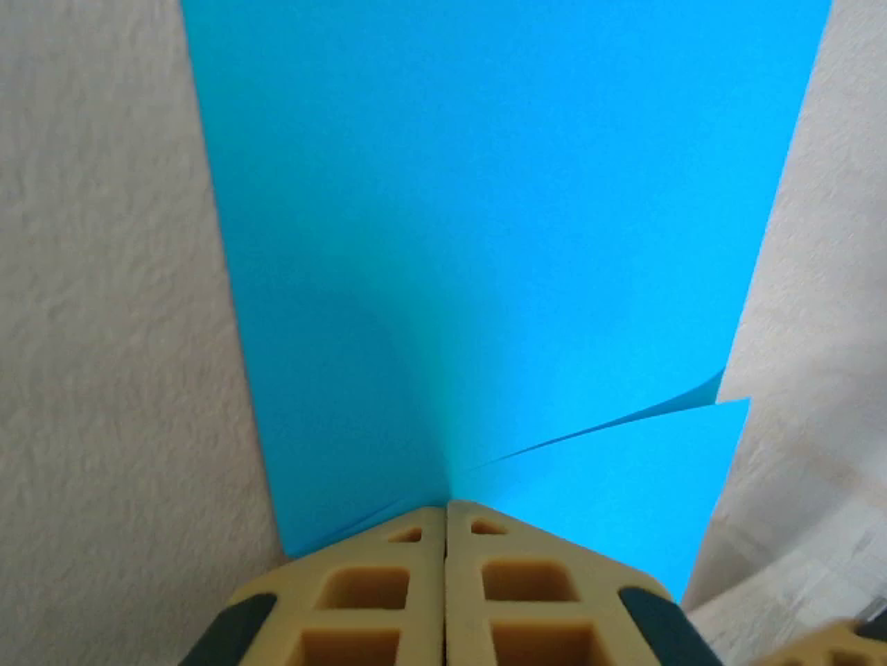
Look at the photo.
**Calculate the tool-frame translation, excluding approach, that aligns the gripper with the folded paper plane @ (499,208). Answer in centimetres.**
It's 0.8 centimetres to the right and 5.4 centimetres up in the gripper's frame.

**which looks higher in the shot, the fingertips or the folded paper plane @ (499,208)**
The folded paper plane @ (499,208) is higher in the shot.

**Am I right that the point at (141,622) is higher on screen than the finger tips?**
No.

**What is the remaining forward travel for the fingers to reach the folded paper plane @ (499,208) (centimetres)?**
Roughly 0.6 centimetres ahead of the tips.

